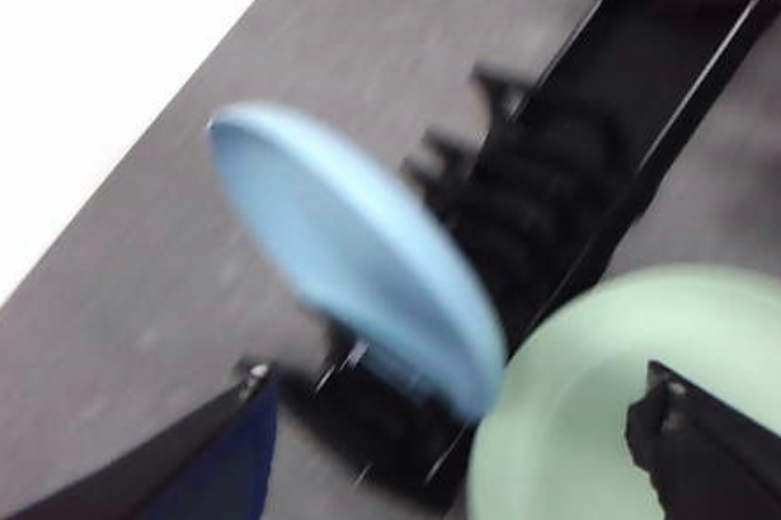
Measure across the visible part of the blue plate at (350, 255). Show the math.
True size: about 18.4 cm
Opposite edges: (220, 110), (497, 387)
Apparent size = sqrt((497 - 220)^2 + (387 - 110)^2) = 392 px
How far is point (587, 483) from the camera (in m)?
0.414
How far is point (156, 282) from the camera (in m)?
0.653
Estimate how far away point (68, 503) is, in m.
0.087
